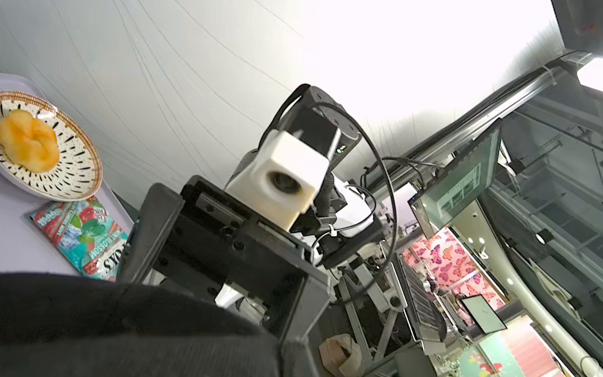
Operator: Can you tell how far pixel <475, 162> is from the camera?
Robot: Somewhere near 0.74 meters.
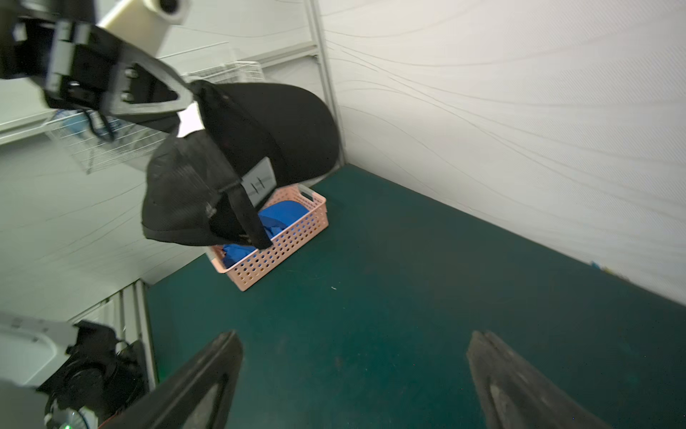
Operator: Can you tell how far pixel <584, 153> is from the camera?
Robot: Somewhere near 0.43 meters.
